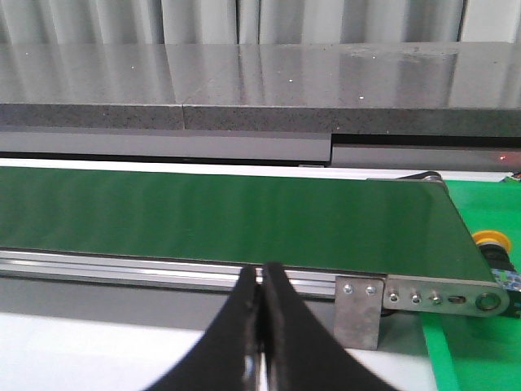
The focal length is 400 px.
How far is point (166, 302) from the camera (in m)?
0.37
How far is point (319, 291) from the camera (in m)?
0.30
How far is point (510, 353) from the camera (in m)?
0.30
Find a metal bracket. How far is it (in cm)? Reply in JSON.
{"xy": [359, 295], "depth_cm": 29.2}
